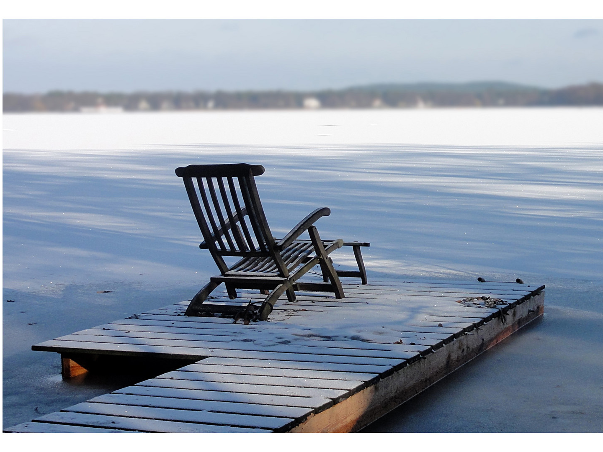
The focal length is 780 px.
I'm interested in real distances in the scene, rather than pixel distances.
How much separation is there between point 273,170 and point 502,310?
460 inches

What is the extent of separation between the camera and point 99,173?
53.7 ft

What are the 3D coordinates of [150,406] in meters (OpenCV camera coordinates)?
(-0.61, 0.73, 3.18)

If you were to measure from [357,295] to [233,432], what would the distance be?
2.57 metres

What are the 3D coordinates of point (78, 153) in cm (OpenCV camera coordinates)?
(-625, -204, 2208)

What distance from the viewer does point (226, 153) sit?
20.0m

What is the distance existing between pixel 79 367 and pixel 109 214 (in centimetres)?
656

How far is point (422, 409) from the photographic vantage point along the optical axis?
12.1ft

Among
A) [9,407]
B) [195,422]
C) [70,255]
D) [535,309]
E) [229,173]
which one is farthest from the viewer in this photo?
[70,255]

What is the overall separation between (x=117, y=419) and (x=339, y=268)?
13.1 ft

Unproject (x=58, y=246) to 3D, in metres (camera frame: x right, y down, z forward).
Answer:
(-2.56, 0.22, 8.29)

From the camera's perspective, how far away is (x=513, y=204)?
37.5 ft

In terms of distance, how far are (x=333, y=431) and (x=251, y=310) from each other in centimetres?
159

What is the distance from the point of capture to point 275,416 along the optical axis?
303 centimetres

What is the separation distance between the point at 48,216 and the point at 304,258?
21.4 ft

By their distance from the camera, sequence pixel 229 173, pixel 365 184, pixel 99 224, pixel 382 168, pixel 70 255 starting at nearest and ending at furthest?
pixel 229 173
pixel 70 255
pixel 99 224
pixel 365 184
pixel 382 168

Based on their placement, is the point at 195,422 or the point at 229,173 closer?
the point at 195,422

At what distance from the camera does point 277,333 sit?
4.34 meters

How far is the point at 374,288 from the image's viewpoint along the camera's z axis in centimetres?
558

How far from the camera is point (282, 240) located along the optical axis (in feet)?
15.4

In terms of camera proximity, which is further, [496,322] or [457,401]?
[496,322]

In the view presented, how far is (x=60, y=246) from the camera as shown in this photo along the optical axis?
8.29m

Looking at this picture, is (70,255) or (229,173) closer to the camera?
(229,173)
